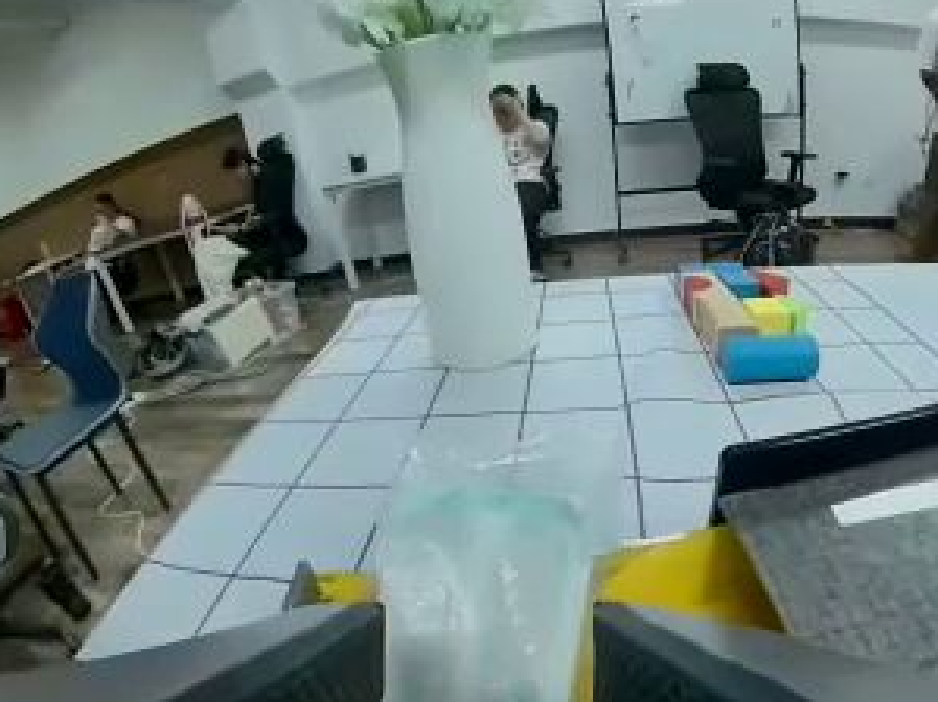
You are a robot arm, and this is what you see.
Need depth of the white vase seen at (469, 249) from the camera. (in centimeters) 32.2 cm
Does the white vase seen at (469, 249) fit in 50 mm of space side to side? No
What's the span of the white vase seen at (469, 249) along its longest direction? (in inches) 9.1 in
